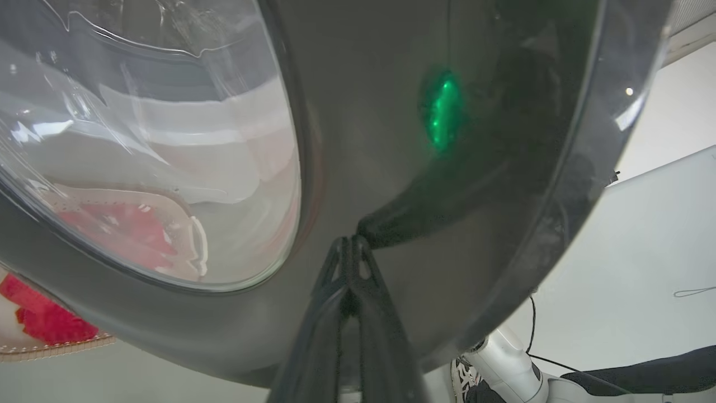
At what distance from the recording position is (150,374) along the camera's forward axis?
0.433m

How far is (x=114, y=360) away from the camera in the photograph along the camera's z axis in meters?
0.408

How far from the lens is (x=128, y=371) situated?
1.359ft

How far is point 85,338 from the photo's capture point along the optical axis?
1.128 ft
